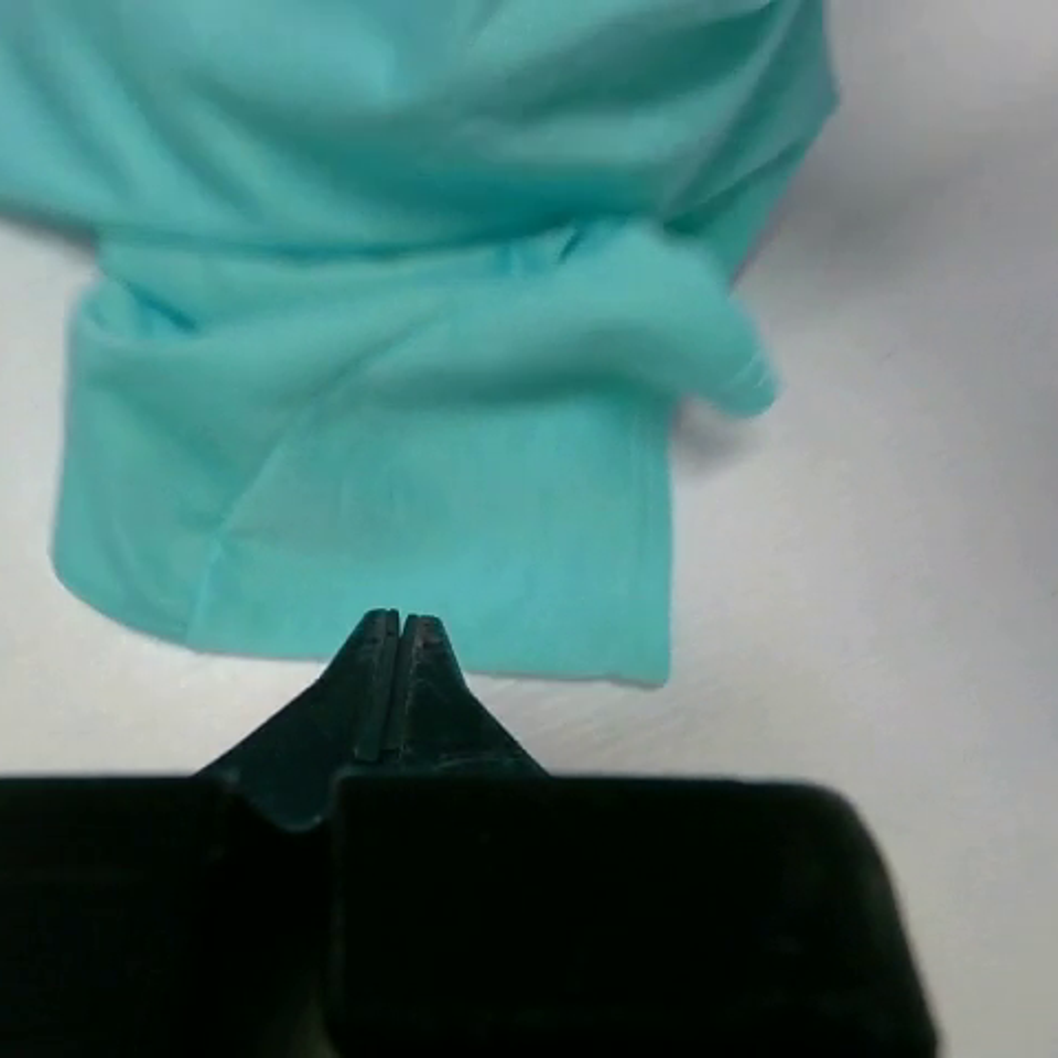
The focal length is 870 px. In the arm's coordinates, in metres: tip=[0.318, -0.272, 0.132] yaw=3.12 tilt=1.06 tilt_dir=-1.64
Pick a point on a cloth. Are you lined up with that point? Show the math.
Cloth: pixel (395, 329)
Spot straight below the gripper: (390, 657)
Gap right in the picture ≈ 0.000 m
Gap up in the picture ≈ 0.090 m
Picture right, in the arm's axes = (cos(yaw), sin(yaw)) = (cos(3.12), sin(3.12)) = (-1.000, 0.022)
Picture up, in the arm's axes = (-sin(yaw), cos(yaw)) = (-0.022, -1.000)
Move = gap right * picture right + gap up * picture up = 0.000 * (-1.000, 0.022) + 0.090 * (-0.022, -1.000) = (-0.002, -0.090) m
Target = tip + move = (0.318, -0.272) + (-0.002, -0.090) = (0.316, -0.362) m
Distance to move = sqrt((-0.002)^2 + (-0.090)^2) = 0.090 m
Lined up (within 0.02 m)? 0.090 >= 0.02, so no
